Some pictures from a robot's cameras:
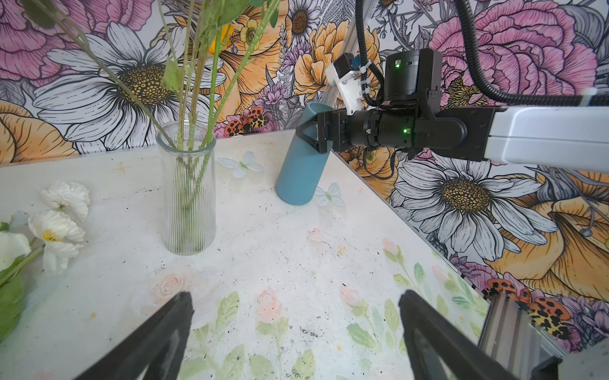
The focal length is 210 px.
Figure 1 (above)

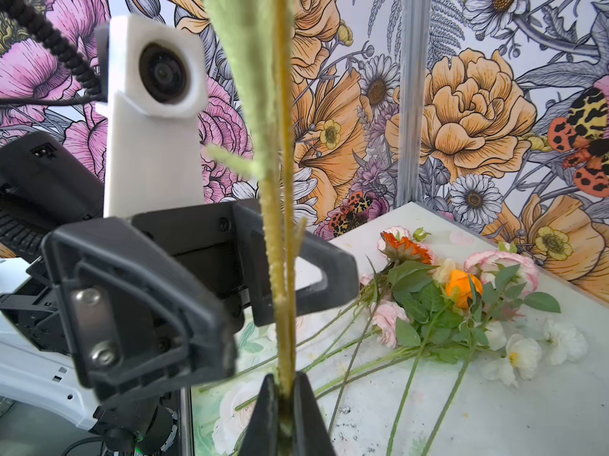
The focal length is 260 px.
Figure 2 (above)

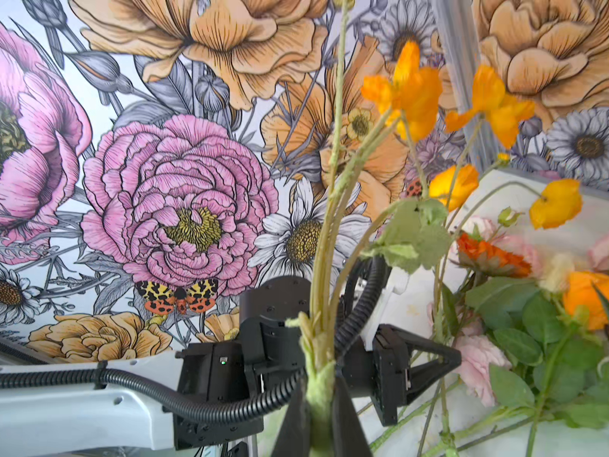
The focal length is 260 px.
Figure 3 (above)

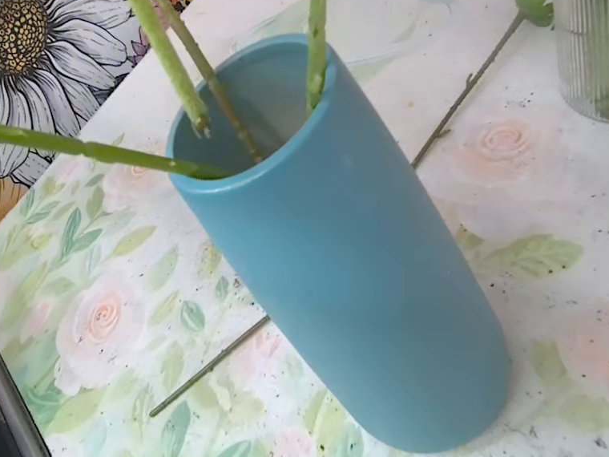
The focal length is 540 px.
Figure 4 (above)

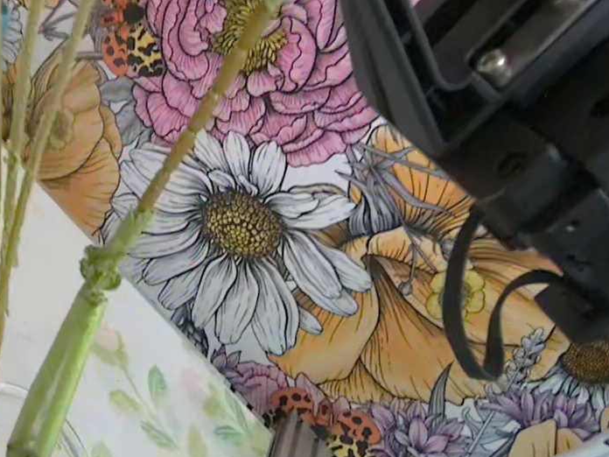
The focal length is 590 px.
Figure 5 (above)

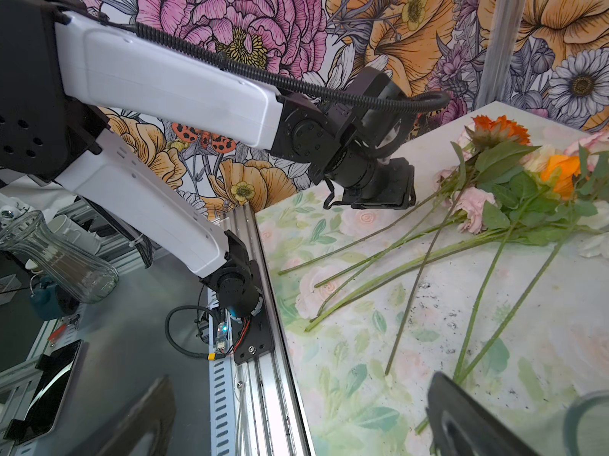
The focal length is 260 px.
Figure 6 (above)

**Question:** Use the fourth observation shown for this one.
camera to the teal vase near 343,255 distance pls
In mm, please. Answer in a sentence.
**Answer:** The teal vase near 343,255 lies at roughly 193 mm from the camera.

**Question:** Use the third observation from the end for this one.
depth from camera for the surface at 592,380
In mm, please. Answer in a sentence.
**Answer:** The distance between the lens and the surface at 592,380 is 301 mm.

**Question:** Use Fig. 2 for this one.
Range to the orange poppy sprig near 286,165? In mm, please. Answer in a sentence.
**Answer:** The distance from the camera to the orange poppy sprig near 286,165 is 64 mm.

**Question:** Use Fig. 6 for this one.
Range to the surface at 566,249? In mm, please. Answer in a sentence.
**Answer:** The estimated depth of the surface at 566,249 from the camera is 396 mm.

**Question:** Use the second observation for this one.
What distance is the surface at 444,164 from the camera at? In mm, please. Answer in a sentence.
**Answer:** The photo places the surface at 444,164 at a depth of 697 mm.

